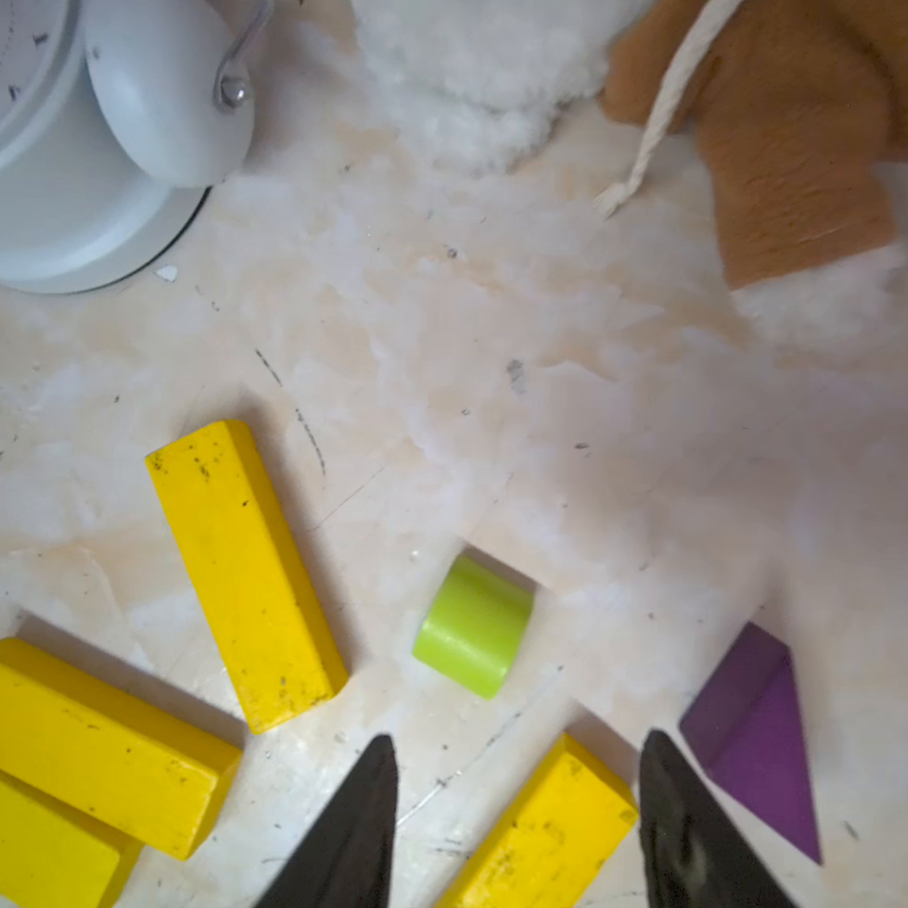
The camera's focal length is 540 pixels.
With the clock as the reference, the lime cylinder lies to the right in the picture.
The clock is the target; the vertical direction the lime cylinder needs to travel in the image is up.
